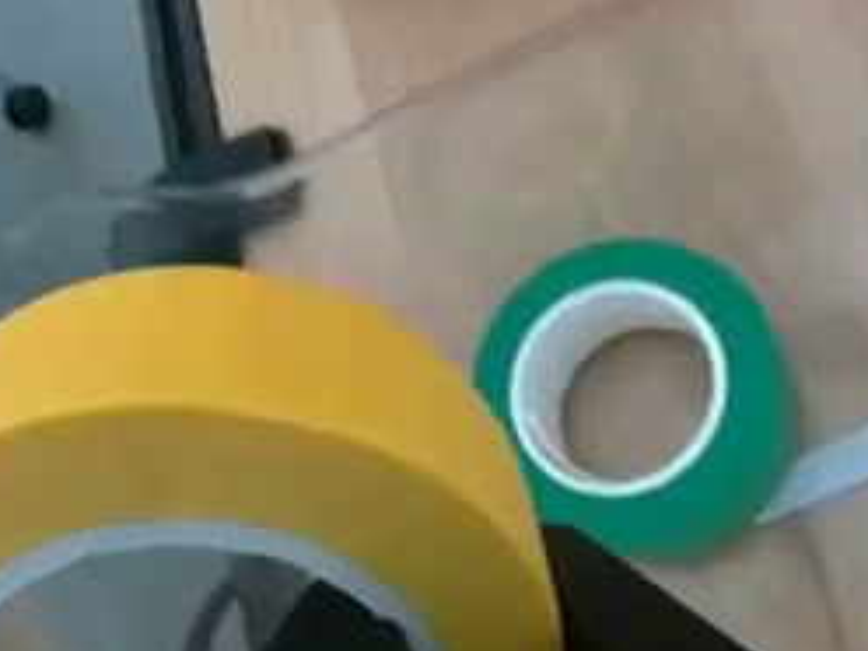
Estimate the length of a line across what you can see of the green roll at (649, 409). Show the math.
True size: about 6.5 cm
Endpoints: (578, 253), (714, 549)
Size in pixels = sqrt((714 - 578)^2 + (549 - 253)^2) = 326 px
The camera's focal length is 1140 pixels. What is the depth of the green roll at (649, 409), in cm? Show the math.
Distance = focal length * true size / size in pixels = 1140 * 6.5 / 326 = 22.7 cm
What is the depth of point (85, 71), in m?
1.65
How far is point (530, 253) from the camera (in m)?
0.27
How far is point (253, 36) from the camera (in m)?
0.33
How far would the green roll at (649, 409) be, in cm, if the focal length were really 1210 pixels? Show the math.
Distance = focal length * true size / size in pixels = 1210 * 6.5 / 326 = 24.1 cm
